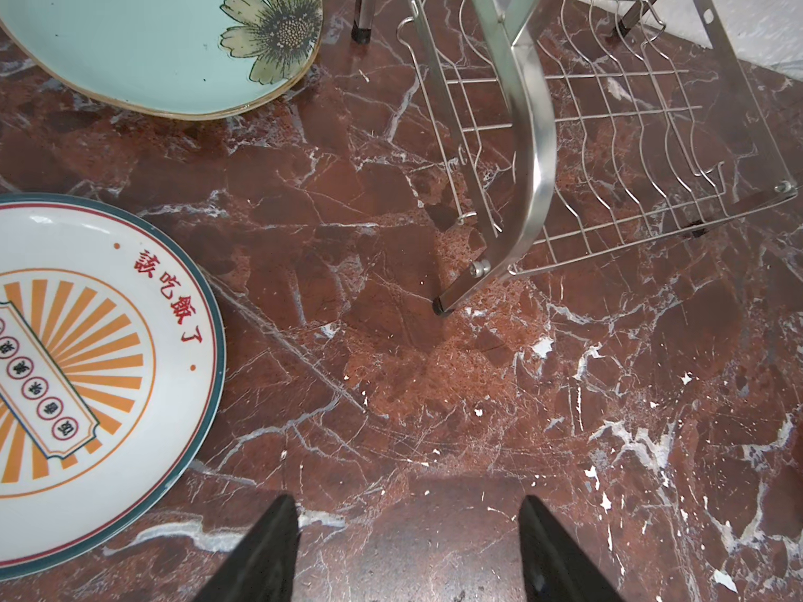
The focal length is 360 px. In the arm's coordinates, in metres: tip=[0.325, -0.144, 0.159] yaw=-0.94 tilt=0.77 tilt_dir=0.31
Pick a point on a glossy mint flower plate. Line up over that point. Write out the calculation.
Glossy mint flower plate: pixel (154, 47)
Where the gripper would land: (340, 459)
Error right in the picture: about -0.140 m
Error up in the picture: about 0.254 m
Picture right, in the arm's axes = (cos(yaw), sin(yaw)) = (cos(-0.94), sin(-0.94)) = (0.590, -0.808)
Picture up, in the arm's axes = (-sin(yaw), cos(yaw)) = (0.808, 0.590)
Move = error right * picture right + error up * picture up = -0.140 * (0.590, -0.808) + 0.254 * (0.808, 0.590) = (0.123, 0.263) m
Goal = tip + move = (0.325, -0.144) + (0.123, 0.263) = (0.448, 0.119) m
Length of the move = sqrt(0.123^2 + 0.263^2) = 0.290 m
Lined up to begin with (within 0.02 m)? 0.290 >= 0.02, so no
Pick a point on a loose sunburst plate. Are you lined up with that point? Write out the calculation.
Loose sunburst plate: pixel (32, 372)
Where the gripper would land: (340, 459)
Error right in the picture: about -0.167 m
Error up in the picture: about 0.046 m
Picture right, in the arm's axes = (cos(yaw), sin(yaw)) = (cos(-0.94), sin(-0.94)) = (0.590, -0.808)
Picture up, in the arm's axes = (-sin(yaw), cos(yaw)) = (0.808, 0.590)
Move = error right * picture right + error up * picture up = -0.167 * (0.590, -0.808) + 0.046 * (0.808, 0.590) = (-0.061, 0.162) m
Goal = tip + move = (0.325, -0.144) + (-0.061, 0.162) = (0.264, 0.018) m
Length of the move = sqrt((-0.061)^2 + 0.162^2) = 0.173 m
Lined up (within 0.02 m)? 0.173 >= 0.02, so no
